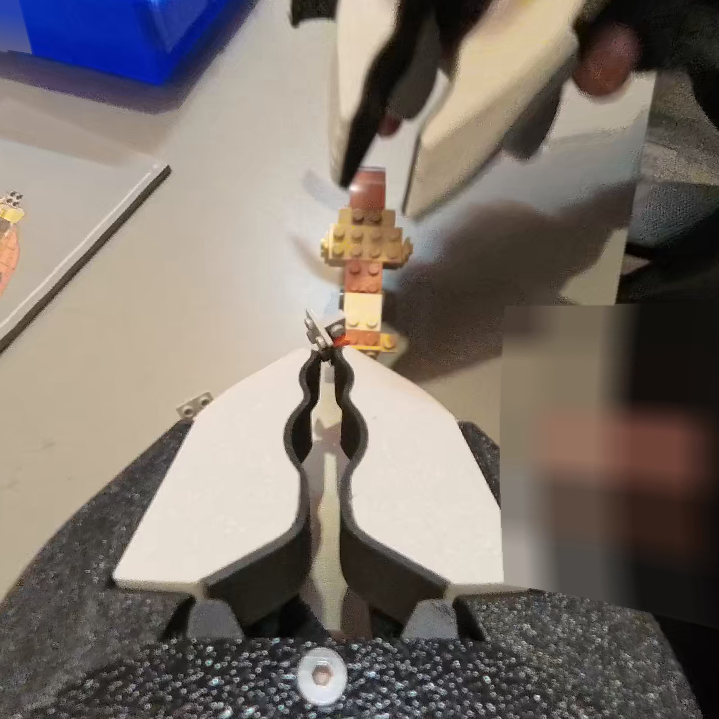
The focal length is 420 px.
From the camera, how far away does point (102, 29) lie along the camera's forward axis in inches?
10.30

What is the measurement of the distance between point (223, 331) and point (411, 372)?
9.5cm

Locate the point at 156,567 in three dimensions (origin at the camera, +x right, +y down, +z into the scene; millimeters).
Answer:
(-31, 32, 60)

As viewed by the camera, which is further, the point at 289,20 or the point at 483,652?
the point at 289,20

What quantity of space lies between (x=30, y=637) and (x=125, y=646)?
1.3 centimetres

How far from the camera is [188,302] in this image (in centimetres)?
21.4

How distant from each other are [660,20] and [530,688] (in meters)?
0.161

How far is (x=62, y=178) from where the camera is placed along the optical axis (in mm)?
242

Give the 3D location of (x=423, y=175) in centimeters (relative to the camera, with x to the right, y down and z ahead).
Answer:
(1.8, -5.2, 12.9)

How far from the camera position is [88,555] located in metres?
0.061

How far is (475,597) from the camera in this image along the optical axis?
61 millimetres

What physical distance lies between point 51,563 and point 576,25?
0.157m

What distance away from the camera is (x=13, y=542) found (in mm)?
155

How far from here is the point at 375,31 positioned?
0.431ft

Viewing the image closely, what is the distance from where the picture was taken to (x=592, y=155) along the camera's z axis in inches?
11.39

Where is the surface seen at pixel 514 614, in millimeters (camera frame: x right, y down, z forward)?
(21, 36, 59)

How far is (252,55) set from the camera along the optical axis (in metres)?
0.312

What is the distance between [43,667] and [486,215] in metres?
0.268

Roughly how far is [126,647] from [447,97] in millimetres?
142
